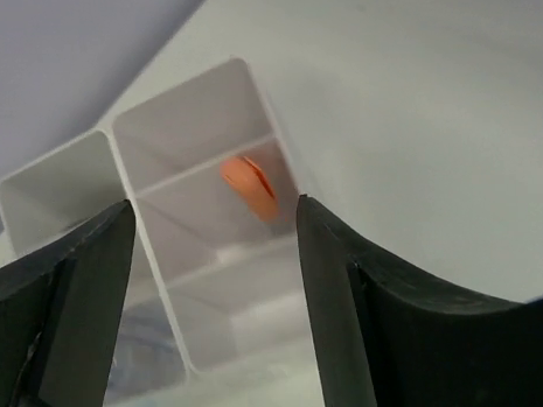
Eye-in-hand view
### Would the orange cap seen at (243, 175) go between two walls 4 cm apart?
Yes

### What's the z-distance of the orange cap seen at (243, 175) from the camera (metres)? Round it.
0.24

